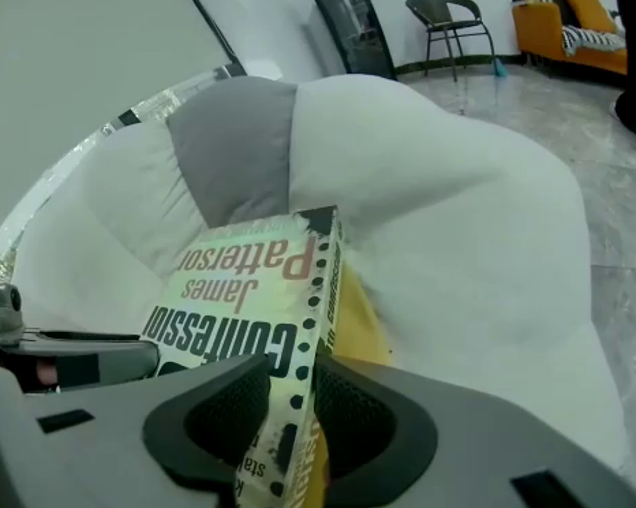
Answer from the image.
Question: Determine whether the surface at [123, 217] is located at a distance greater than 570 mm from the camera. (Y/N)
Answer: N

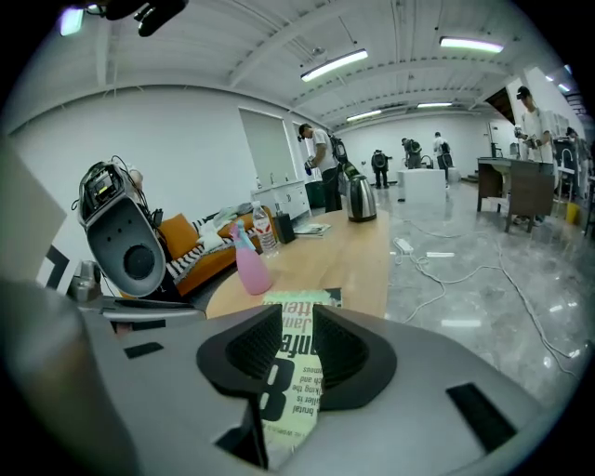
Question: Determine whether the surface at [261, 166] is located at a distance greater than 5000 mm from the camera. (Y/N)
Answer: N

